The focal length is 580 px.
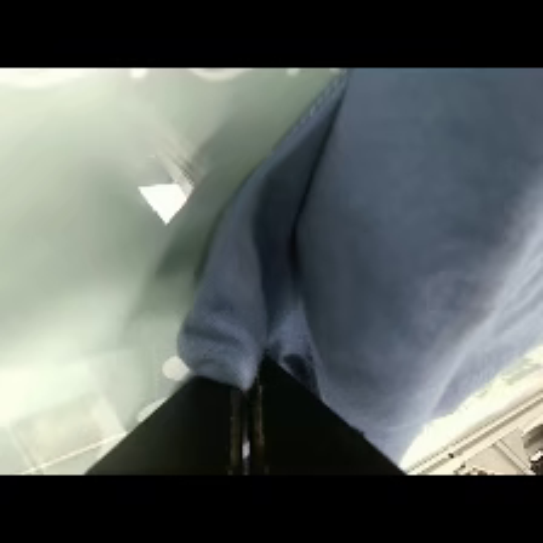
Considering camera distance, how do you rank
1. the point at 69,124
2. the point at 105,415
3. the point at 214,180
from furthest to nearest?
1. the point at 105,415
2. the point at 214,180
3. the point at 69,124

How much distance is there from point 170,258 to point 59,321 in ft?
0.099

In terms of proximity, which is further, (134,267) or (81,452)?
(81,452)

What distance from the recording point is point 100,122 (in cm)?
11.1

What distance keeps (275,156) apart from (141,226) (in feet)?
0.117

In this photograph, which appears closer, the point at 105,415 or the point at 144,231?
the point at 144,231

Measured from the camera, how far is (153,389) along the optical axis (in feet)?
0.574

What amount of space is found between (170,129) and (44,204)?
30mm

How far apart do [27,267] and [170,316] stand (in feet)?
0.148

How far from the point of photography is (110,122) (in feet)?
0.375

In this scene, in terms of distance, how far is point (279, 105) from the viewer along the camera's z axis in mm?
133

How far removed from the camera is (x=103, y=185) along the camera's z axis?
120mm

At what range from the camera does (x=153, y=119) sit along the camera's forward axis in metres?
0.117

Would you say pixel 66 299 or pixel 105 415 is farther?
pixel 105 415

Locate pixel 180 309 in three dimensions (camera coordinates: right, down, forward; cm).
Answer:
(-2.0, 0.8, 15.9)

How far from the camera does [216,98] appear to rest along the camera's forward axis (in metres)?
0.122

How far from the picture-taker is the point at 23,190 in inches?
4.39

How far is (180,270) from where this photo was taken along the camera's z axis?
5.86 inches

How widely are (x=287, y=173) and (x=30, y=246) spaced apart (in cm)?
6.2

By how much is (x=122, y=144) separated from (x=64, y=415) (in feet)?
0.267

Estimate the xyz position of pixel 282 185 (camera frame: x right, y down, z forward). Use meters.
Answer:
(0.007, -0.024, 0.143)

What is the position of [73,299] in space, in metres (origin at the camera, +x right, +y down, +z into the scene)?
(-0.042, 0.004, 0.135)

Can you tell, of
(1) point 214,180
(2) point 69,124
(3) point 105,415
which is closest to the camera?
(2) point 69,124
